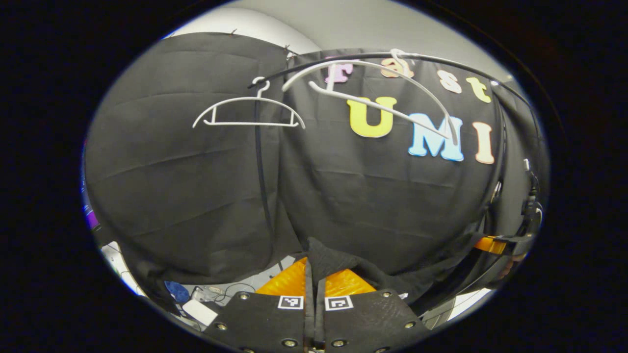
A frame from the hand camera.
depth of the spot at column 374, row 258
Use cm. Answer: 101.2
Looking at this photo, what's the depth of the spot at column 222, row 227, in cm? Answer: 83.2
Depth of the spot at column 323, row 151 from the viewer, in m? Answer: 1.035
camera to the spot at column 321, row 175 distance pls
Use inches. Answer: 41.9
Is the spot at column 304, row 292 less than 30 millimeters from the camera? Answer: Nope
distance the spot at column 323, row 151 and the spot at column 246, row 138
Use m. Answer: 0.517
